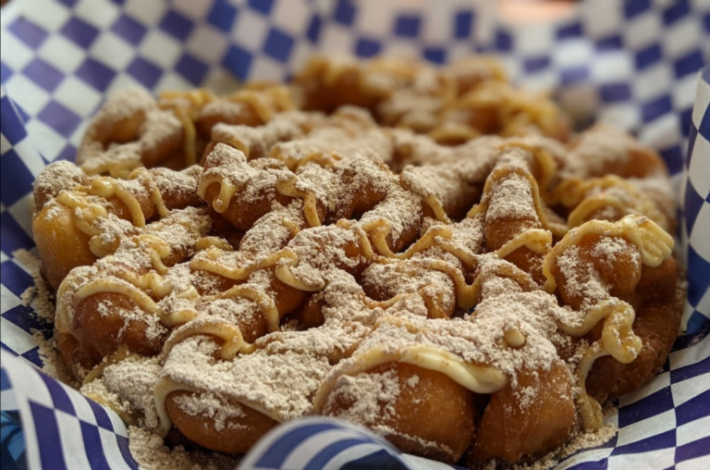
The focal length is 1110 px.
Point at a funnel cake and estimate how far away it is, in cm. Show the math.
Position in the image: (361, 263)
Edge pixels: (42, 253), (676, 272)
Apparent size = √((676 − 42)² + (272 − 253)²) = 634 px
Actual size ≈ 17.0 cm
Depth = focal length × actual size / apparent size = 1110 × 17.0 / 634 = 29.8 cm
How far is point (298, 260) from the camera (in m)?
0.292
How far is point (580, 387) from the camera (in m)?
0.283
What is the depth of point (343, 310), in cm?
28.7
